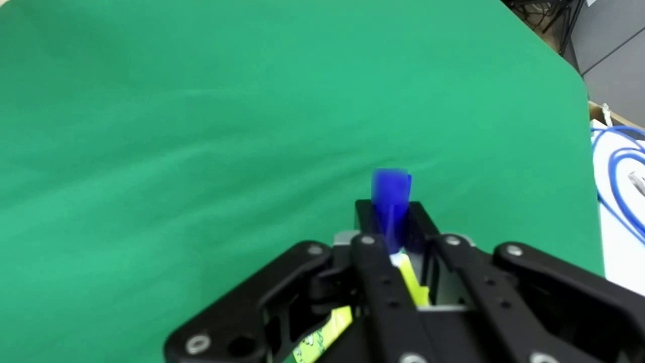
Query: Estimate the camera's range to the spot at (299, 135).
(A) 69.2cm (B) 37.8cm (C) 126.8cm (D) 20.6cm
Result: B
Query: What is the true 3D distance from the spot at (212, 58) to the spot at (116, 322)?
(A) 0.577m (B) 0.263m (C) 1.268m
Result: B
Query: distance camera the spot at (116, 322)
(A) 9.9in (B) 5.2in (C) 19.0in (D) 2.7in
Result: A
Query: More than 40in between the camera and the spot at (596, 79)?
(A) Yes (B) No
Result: A
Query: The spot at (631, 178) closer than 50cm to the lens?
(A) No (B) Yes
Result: A
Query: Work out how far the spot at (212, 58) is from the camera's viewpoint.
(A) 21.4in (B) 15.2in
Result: B
